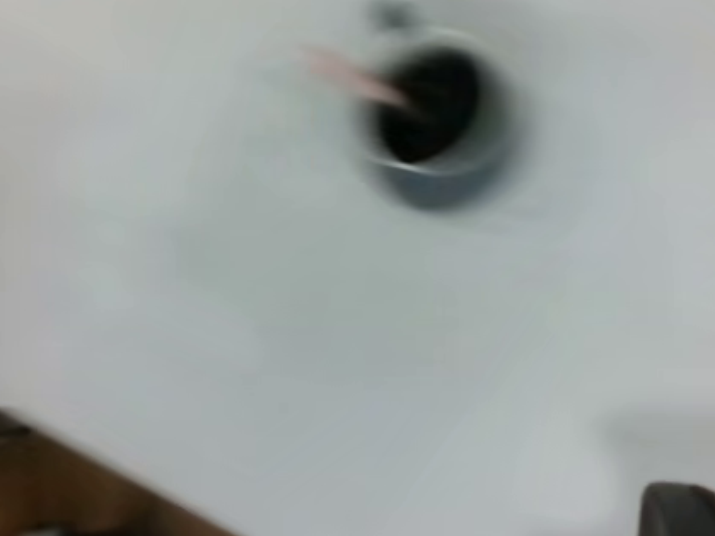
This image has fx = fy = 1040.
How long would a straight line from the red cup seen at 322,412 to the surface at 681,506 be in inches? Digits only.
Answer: Not in this picture.
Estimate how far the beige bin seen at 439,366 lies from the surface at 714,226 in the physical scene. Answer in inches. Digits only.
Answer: Not found.
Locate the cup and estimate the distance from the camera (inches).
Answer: 434,111, 24.4 inches
